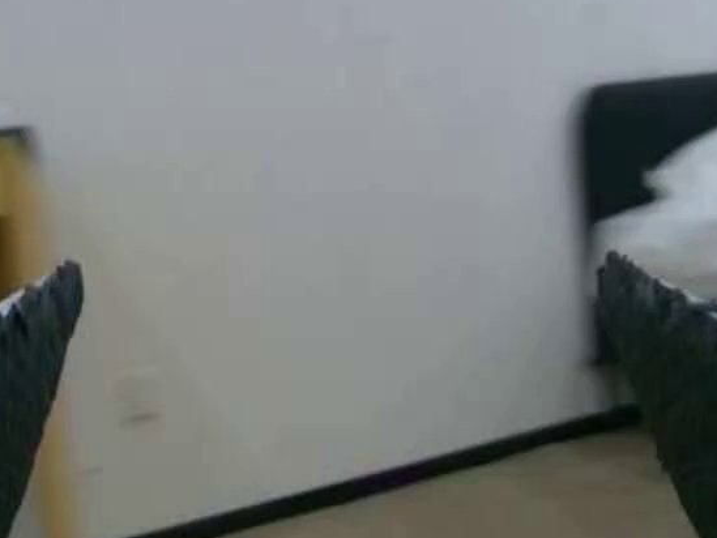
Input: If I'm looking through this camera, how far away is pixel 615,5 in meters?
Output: 2.15 metres.
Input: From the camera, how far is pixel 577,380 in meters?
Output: 2.12 metres.
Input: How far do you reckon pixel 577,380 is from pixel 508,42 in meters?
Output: 0.85 metres.
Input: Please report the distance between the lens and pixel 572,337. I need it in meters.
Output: 2.12 metres.
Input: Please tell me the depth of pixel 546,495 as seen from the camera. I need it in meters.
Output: 1.74 metres.
